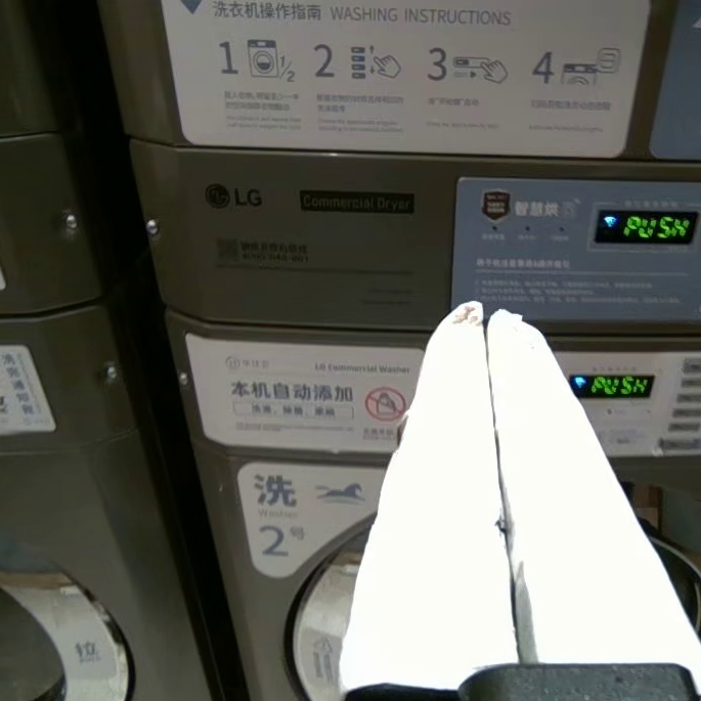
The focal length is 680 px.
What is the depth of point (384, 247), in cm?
47.5
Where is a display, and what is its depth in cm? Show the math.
Location: (624, 226)
Endpoints: (597, 227), (695, 227)
Size in pixels = 695 − 597 = 98 px
Actual size ≈ 6.9 cm
Depth = focal length × actual size / size in pixels = 680 × 6.9 / 98 = 47.9 cm
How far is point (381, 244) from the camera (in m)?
0.47
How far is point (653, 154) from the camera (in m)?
0.44
